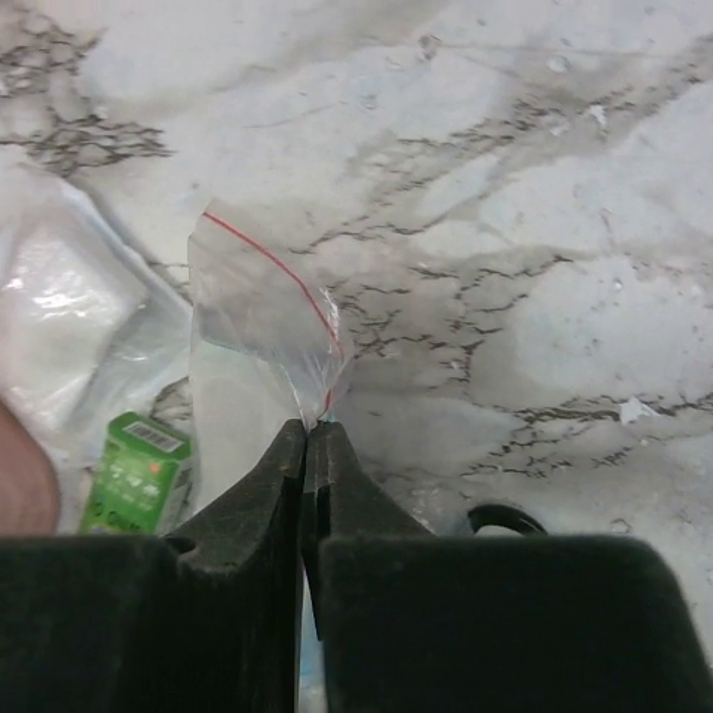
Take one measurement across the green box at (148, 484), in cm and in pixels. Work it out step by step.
Physical size ≈ 3.4 cm
Opposite edges: (97, 469), (186, 495)
Size in the image = √((186 − 97)² + (495 − 469)²) = 93 px
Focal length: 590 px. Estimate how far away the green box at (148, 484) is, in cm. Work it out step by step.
Distance from the camera = focal length × physical size / size in the image = 590 × 3.4 / 93 = 21.6 cm
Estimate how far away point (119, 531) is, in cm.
21.9
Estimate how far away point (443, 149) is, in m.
0.191
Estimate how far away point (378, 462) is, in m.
0.206
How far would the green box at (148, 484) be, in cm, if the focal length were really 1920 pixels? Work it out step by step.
Distance from the camera = focal length × physical size / size in the image = 1920 × 3.4 / 93 = 70.2 cm
